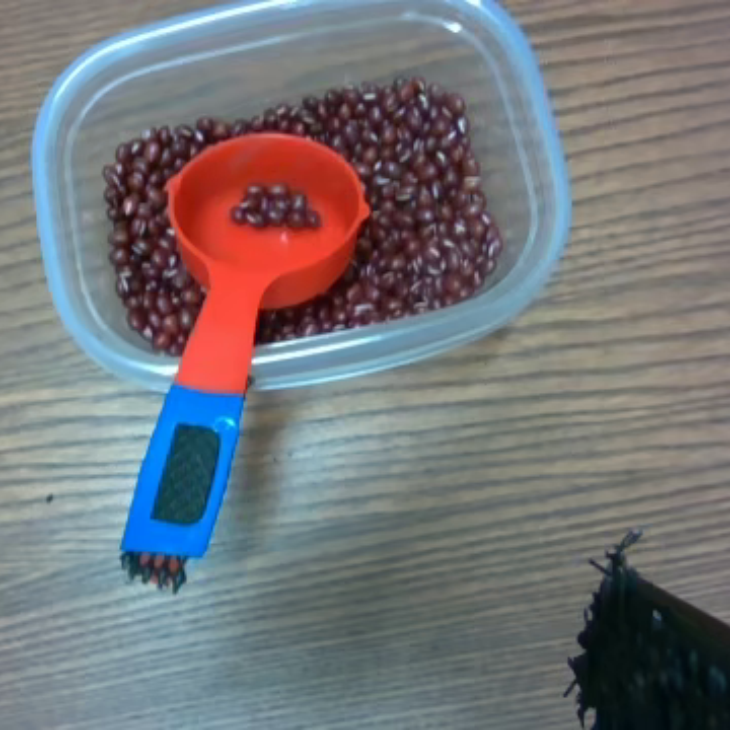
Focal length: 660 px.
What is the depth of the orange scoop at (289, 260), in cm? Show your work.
Real size ≈ 5.2 cm
Edge pixels: (187, 266), (349, 258)
Size in the image = √((349 - 187)² + (266 - 258)²) = 162 px
Distance = focal length · real size / size in the image = 660 · 5.2 / 162 = 21.2 cm
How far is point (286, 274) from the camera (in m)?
0.201
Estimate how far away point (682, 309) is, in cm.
25.6
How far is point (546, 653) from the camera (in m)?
0.243
